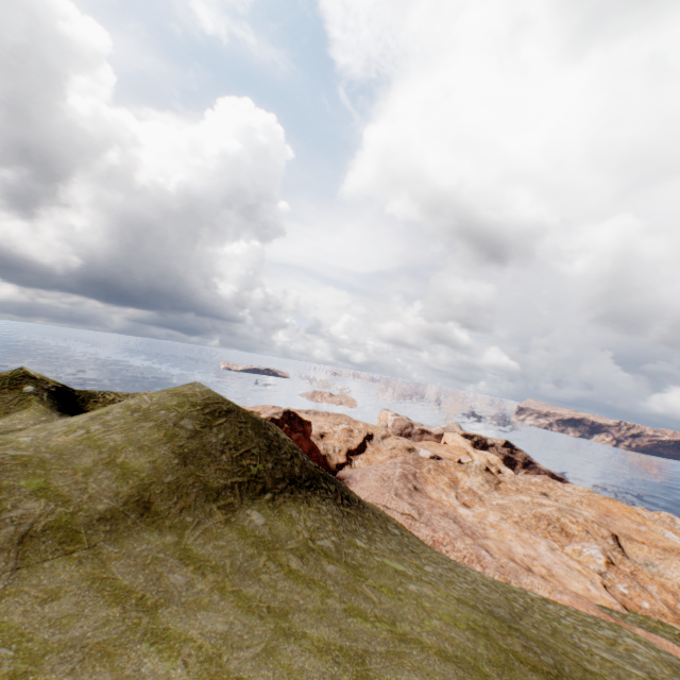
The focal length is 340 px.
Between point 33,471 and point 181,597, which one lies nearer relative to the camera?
point 181,597

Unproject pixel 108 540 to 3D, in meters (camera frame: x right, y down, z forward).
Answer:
(-9.24, 8.01, 13.59)

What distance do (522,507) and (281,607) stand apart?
136 ft

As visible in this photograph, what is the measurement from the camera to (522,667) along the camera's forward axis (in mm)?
12250

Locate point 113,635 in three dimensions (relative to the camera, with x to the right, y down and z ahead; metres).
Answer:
(-6.32, 8.25, 9.48)

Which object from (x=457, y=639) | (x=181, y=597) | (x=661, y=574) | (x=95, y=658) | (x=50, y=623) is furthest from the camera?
(x=661, y=574)

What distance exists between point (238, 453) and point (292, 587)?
9.33 meters

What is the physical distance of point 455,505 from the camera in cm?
4162

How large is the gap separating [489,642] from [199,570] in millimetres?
11656

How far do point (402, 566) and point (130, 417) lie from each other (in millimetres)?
18786

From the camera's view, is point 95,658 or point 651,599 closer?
point 95,658

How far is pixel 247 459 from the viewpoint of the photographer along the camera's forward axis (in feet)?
70.5

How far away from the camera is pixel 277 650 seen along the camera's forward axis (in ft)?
33.0

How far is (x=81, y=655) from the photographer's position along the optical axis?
339 inches

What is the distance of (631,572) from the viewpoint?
31.2 metres

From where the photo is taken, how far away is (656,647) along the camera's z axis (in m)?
20.1

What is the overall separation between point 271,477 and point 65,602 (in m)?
12.0

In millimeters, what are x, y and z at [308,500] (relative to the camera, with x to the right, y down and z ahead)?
(-2014, 10342, 21844)

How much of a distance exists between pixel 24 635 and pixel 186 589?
446 centimetres

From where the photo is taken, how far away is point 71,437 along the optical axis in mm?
19062

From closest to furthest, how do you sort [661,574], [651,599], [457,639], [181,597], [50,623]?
[50,623]
[181,597]
[457,639]
[651,599]
[661,574]

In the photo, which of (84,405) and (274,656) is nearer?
(274,656)

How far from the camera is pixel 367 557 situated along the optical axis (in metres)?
18.8
